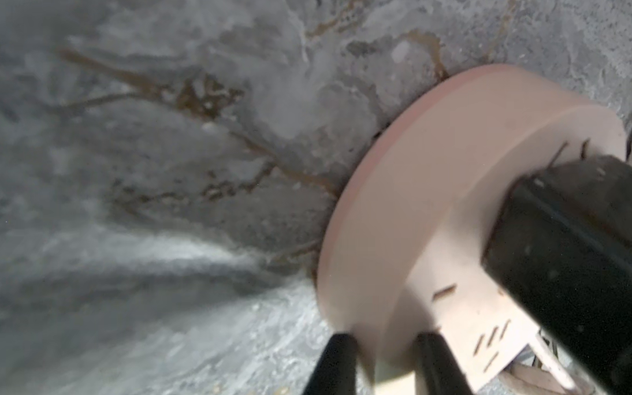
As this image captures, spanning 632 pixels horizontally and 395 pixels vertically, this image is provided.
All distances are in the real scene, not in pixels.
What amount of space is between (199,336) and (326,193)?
0.042 m

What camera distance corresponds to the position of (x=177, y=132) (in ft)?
0.238

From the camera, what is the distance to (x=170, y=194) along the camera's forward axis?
3.09 inches

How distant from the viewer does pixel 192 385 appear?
109mm

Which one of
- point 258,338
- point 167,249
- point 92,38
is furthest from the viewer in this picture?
point 258,338

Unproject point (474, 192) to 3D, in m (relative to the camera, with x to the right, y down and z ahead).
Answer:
(0.034, -0.001, 0.078)

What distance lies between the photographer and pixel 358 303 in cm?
9.3

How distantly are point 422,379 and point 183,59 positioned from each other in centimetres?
7.7

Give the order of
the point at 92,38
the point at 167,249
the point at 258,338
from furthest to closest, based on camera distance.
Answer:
1. the point at 258,338
2. the point at 167,249
3. the point at 92,38

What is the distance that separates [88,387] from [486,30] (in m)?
0.117

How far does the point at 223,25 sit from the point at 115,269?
0.047 metres

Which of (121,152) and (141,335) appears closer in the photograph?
(121,152)

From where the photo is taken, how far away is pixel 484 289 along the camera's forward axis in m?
0.102

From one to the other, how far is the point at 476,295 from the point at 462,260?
0.70 inches

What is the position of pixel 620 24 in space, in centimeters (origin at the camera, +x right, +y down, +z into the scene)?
(11.0, -5.8, 11.7)

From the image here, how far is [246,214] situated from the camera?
89mm

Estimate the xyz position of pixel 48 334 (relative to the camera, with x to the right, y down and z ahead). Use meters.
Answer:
(-0.047, 0.022, 0.084)

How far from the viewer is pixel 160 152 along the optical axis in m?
0.073

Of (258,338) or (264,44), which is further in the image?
(258,338)

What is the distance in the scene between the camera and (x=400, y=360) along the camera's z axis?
9.7 centimetres

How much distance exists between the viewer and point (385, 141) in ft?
0.298

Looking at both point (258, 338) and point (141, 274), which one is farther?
point (258, 338)

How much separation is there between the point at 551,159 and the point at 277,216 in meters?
0.068
